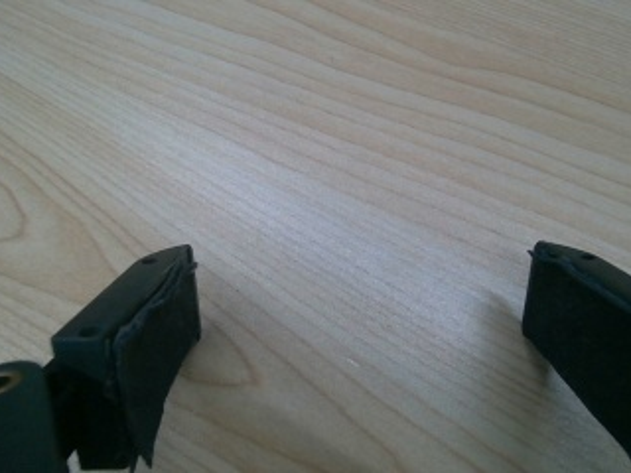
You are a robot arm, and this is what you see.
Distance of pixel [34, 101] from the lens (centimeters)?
Approximately 14.6 centimeters.
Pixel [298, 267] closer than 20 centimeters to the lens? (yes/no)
Yes.
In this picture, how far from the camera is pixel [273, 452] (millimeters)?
Approximately 94 millimeters.
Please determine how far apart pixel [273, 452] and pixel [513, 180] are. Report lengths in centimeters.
Approximately 10.1 centimeters.
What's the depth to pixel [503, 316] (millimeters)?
Approximately 108 millimeters.
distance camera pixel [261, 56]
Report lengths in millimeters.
Approximately 156 millimeters.
